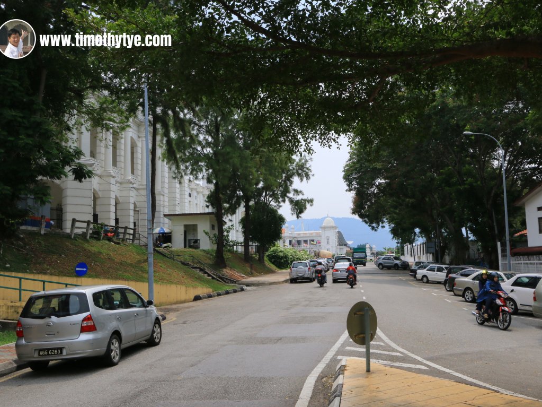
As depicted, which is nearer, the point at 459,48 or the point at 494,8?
the point at 459,48

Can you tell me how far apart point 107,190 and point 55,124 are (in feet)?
44.3

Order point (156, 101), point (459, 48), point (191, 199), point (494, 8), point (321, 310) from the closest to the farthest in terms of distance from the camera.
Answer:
point (459, 48) < point (494, 8) < point (321, 310) < point (156, 101) < point (191, 199)

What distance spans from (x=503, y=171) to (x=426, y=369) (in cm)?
2415

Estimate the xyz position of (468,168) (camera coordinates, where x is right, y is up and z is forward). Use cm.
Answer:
(1455, 258, 3662)

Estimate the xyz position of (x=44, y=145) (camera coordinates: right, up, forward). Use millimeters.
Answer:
(-8517, 2189, 18884)

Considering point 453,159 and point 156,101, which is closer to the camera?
point 156,101

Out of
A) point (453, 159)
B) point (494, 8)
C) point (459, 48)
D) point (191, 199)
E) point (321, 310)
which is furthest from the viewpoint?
point (191, 199)

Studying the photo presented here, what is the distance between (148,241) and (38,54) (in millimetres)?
9025

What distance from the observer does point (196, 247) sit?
2029 inches

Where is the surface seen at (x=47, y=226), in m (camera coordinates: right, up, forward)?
(-11.97, -1.25, 26.97)

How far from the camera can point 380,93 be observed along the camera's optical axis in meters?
9.38

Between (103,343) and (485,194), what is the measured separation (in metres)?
32.5

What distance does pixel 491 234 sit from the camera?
37466mm

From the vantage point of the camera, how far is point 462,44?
853 cm

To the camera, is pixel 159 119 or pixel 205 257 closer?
pixel 159 119

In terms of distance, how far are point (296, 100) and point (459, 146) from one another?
3086cm

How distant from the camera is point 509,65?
893 cm

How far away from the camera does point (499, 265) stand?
1294 inches

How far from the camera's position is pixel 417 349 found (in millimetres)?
10477

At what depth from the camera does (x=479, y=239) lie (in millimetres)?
40833

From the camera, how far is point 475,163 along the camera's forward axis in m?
38.1

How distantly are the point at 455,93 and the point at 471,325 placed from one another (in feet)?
25.0
